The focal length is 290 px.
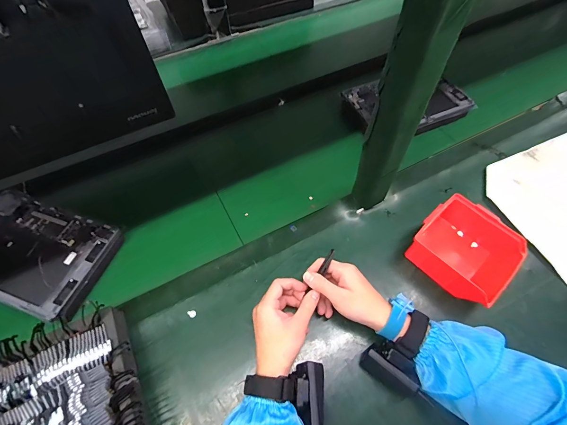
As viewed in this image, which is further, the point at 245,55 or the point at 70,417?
the point at 245,55

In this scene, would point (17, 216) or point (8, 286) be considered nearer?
point (8, 286)

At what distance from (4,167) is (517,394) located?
79.3 centimetres

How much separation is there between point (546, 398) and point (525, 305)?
0.16m

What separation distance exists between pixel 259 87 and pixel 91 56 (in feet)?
1.80

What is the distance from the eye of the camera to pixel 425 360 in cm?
36.7

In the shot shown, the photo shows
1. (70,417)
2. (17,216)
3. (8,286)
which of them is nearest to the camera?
(70,417)

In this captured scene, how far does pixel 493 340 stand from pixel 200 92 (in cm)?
92.3

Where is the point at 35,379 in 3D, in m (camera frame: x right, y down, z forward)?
(-0.304, 0.206, 0.358)

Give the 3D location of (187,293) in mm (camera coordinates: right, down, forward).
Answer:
(-150, 127, 458)

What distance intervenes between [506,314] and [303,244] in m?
0.32

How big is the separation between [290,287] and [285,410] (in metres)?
0.14

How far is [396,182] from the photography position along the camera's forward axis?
21.47 inches

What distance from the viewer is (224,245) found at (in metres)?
0.51

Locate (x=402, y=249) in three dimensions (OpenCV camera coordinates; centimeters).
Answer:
(20.1, 6.3, 49.3)

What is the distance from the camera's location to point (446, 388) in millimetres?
338

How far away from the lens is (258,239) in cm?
50.5

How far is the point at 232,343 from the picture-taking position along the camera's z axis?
0.43m

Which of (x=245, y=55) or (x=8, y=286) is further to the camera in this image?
(x=245, y=55)

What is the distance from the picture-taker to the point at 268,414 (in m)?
0.32

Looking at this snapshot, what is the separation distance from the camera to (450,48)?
29.3cm

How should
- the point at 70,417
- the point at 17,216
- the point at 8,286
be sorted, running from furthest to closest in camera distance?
the point at 17,216, the point at 8,286, the point at 70,417

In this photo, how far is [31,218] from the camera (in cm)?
52.3
